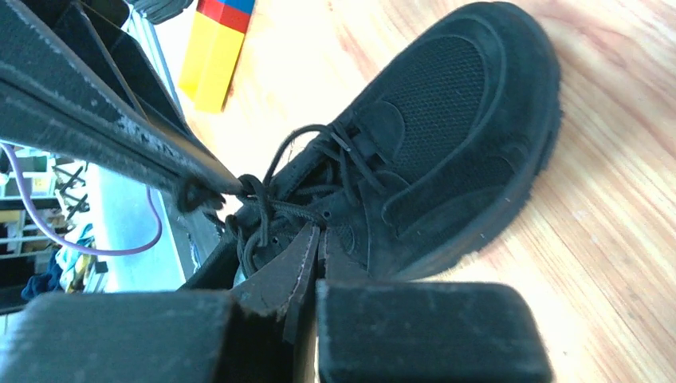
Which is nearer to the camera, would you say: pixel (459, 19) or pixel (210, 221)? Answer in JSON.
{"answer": "pixel (459, 19)"}
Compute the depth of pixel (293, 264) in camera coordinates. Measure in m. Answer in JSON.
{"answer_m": 0.097}
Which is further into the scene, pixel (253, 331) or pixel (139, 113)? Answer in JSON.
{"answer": "pixel (139, 113)"}
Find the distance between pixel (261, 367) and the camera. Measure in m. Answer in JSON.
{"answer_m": 0.056}
